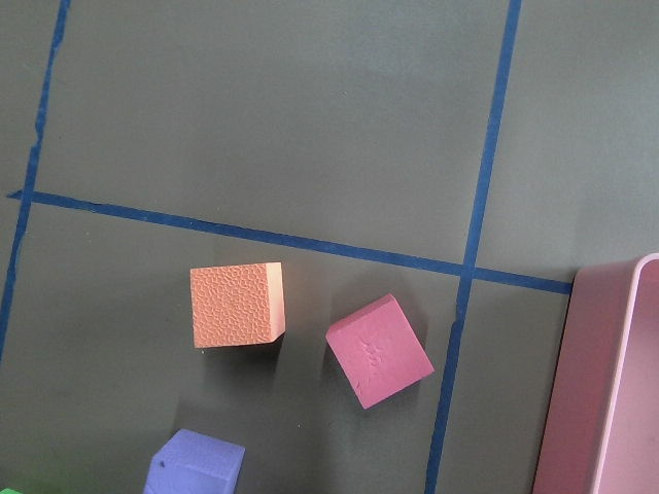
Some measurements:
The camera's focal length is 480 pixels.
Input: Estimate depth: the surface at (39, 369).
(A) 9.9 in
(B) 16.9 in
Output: (B) 16.9 in
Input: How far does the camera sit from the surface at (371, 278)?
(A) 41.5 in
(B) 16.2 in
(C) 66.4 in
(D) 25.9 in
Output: (B) 16.2 in
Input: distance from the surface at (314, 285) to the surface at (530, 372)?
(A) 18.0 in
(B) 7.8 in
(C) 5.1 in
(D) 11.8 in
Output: (B) 7.8 in
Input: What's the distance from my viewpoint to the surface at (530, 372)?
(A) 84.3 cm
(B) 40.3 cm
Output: (B) 40.3 cm
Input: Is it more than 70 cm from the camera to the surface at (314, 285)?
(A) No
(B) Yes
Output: (A) No
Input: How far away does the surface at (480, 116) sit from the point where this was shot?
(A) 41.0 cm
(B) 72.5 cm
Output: (A) 41.0 cm
